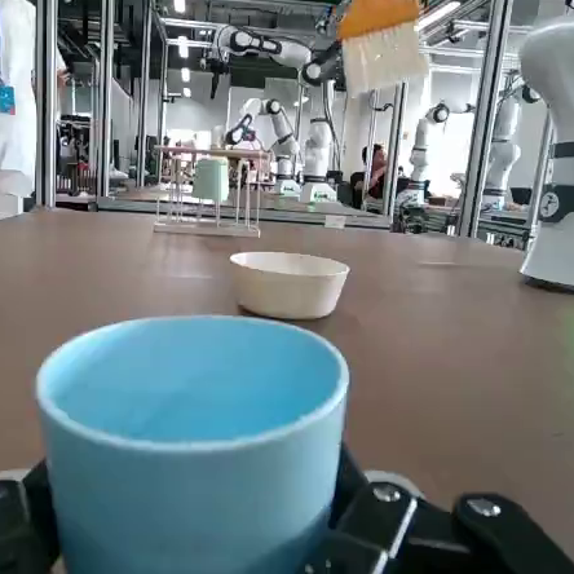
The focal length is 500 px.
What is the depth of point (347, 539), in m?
0.081
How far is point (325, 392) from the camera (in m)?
0.128
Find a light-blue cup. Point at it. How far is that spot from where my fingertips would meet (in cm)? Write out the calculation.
Where the fingertips would meet: pixel (208, 433), depth ~ 15.6 cm
Light-blue cup: pixel (194, 428), depth ~ 15.0 cm
Forward = object depth - fingertip depth = 15.0 - 15.6 = -0.6 cm
Right of the fingertips ~ -0.4 cm
Down from the fingertips ~ -0.4 cm
Distance = sqrt(forward**2 + right**2 + down**2) = sqrt((-0.6)**2 + (-0.4)**2 + (-0.4)**2) = 0.8 cm
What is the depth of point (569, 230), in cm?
70.0
